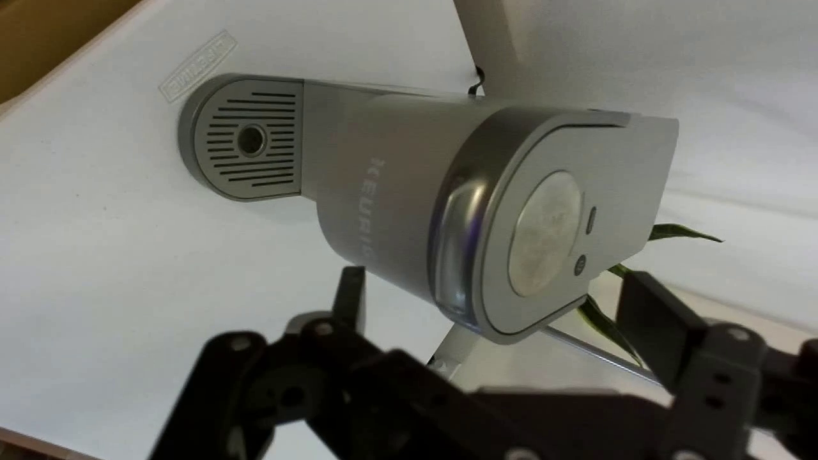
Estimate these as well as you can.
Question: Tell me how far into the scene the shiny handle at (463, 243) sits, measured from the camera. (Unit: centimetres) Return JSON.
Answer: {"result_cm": 19.3}

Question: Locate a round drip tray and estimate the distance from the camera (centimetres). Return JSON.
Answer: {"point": [249, 137], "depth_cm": 42.1}

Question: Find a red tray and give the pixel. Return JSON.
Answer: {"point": null}

